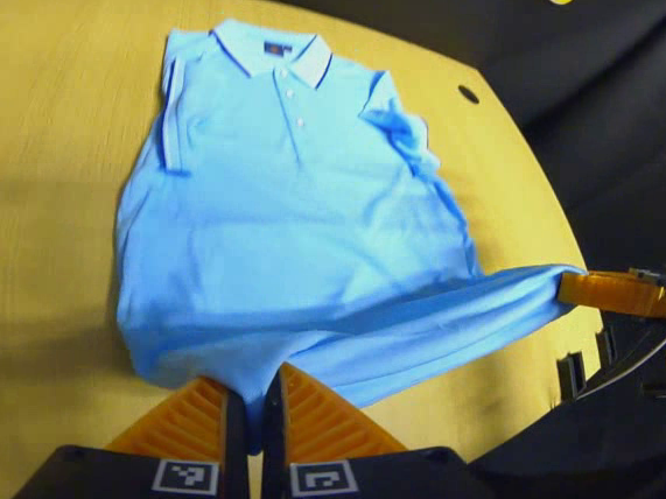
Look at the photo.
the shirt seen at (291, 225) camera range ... 32 centimetres
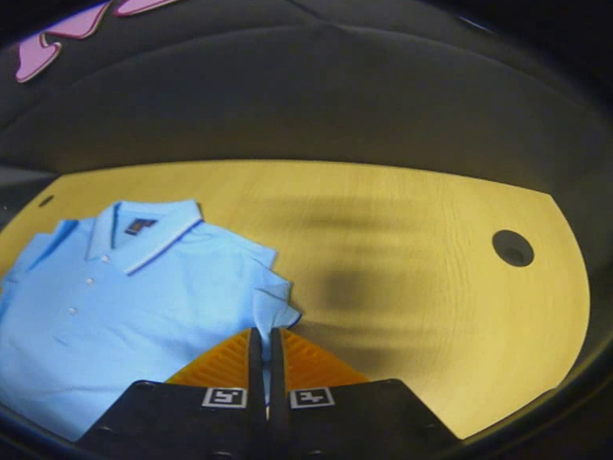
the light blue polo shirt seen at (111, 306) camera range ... 17 centimetres
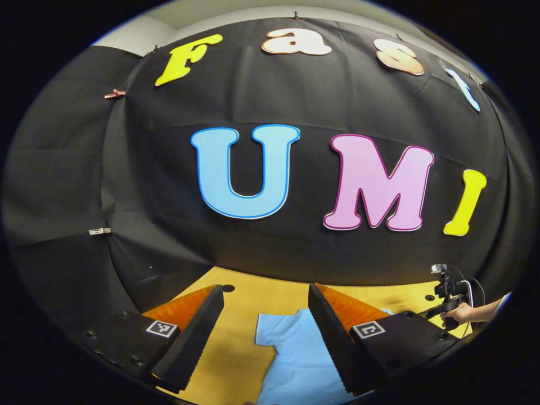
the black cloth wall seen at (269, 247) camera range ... 61 centimetres
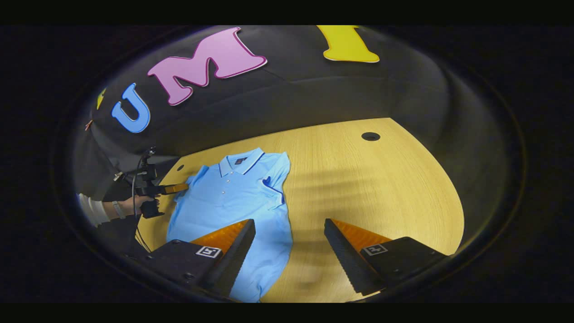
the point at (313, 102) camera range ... 43 centimetres
